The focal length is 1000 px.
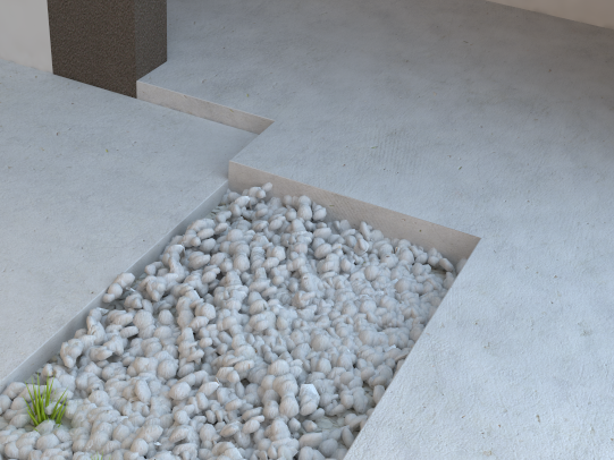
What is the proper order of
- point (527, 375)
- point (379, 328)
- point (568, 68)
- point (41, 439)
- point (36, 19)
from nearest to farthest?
point (41, 439)
point (527, 375)
point (379, 328)
point (36, 19)
point (568, 68)

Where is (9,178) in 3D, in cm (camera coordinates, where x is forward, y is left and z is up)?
(264, 78, 13)

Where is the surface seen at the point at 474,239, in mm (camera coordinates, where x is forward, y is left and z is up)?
(2468, -413, -24)

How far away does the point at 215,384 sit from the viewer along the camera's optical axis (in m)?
2.03

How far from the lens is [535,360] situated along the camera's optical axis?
208 centimetres

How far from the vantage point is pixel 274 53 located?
10.8 ft

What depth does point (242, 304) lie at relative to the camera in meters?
2.30

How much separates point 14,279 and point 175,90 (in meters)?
0.94

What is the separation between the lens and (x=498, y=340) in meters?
2.13

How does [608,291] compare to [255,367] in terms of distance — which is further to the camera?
[608,291]

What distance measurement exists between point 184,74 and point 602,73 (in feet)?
4.51

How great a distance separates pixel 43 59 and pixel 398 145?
3.86 feet

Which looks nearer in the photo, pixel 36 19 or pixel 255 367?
pixel 255 367

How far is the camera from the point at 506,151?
284cm

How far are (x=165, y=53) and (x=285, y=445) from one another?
5.39 ft

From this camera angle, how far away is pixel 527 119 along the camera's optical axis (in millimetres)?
3019

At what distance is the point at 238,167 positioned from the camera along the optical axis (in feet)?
8.79

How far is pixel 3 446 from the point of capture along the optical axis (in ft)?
6.20

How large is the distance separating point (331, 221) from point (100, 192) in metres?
0.61

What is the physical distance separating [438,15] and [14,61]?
1.50 metres

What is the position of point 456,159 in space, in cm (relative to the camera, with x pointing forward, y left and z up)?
(278, -41, 19)

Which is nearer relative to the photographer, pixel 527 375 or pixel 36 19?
pixel 527 375

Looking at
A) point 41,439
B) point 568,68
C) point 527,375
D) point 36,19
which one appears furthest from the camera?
point 568,68
